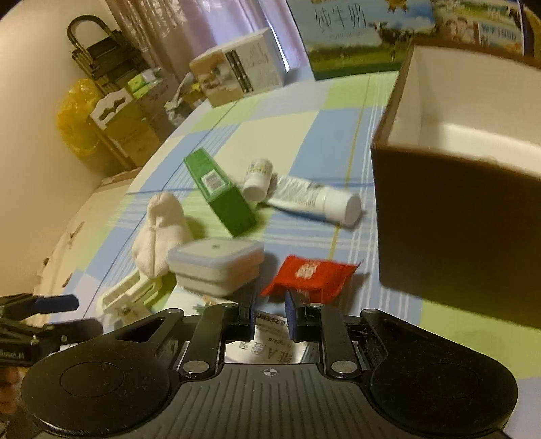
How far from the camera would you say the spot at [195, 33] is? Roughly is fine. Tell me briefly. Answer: 119 cm.
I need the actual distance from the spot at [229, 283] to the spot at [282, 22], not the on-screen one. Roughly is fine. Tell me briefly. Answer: I'd say 149 cm.
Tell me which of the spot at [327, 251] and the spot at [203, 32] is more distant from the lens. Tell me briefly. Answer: That's the spot at [203, 32].
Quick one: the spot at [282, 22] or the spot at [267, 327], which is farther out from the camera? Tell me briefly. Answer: the spot at [282, 22]
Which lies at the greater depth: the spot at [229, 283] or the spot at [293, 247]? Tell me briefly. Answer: That's the spot at [293, 247].
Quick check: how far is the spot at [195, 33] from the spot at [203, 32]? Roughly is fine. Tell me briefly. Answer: Just about 6 cm.
